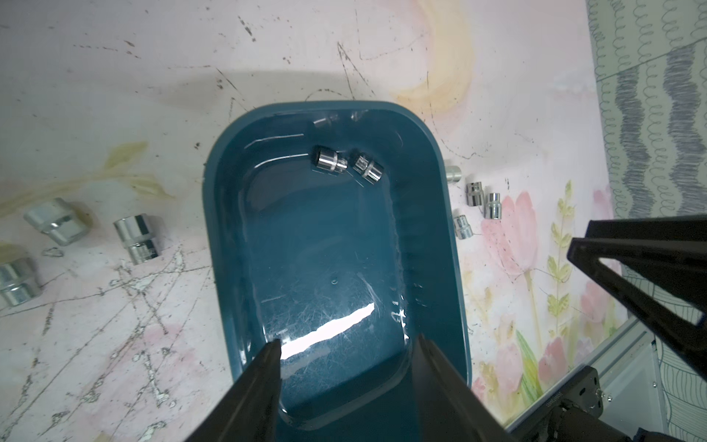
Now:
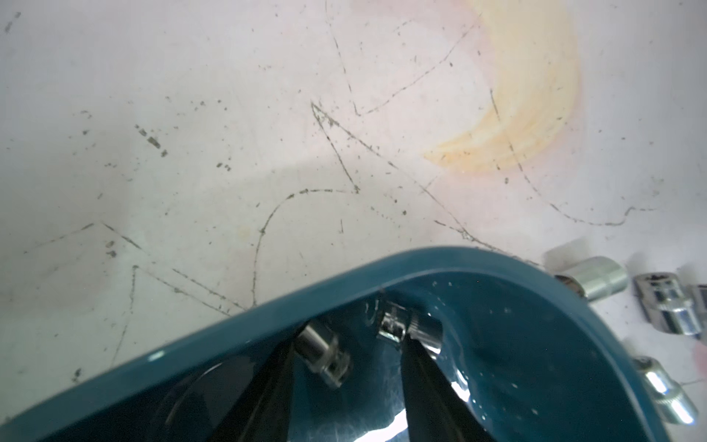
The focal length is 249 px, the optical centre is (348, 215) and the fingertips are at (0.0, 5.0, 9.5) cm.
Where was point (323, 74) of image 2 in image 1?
[346, 28]
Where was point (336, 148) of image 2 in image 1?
[347, 73]
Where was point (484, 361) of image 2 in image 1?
[397, 190]
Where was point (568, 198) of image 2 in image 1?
[449, 139]
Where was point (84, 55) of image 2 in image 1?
out of view
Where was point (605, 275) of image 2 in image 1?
[453, 172]
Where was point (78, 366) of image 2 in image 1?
[198, 141]
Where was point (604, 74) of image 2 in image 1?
[480, 84]
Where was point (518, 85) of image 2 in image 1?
[440, 74]
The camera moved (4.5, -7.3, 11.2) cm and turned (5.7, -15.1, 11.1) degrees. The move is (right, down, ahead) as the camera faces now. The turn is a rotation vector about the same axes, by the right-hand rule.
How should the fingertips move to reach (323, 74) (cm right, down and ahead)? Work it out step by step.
Match in image 1: (346, 28)
Lens distortion: small
Without the rotation = (346, 28) rotated by (-5.7, 15.1, -11.1) degrees = (378, 59)
Shift in x = 378 − 323 = 55 px
Pixels from centre = 378 − 348 = 30 px
Depth = (focal length × move right − pixels from centre × move ahead) ÷ shift = (249 × 4.5 − 30 × 11.2) ÷ 55 = (1120.5 − 336) ÷ 55 = 784.5 ÷ 55 = 14.3 cm
Right of the camera ≈ -1.4 cm
Down from the camera ≈ -7.6 cm
Offset = (right, down, depth) − fingertips = (-1.4, -7.6, 14.3) − (0.0, 5.0, 9.5) = (-1.4, -12.6, 4.8) cm
Would the fingertips close on that exact spot? no
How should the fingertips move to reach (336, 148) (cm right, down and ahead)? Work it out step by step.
Match in image 1: (347, 73)
Lens distortion: small, but non-square pixels can throw off triangulation
Depth by eye ≈ 12.8 cm
Right of the camera ≈ -0.6 cm
Down from the camera ≈ -3.2 cm
Offset = (right, down, depth) − fingertips = (-0.6, -3.2, 12.8) − (0.0, 5.0, 9.5) = (-0.6, -8.2, 3.3) cm
Would the fingertips close on that exact spot? no
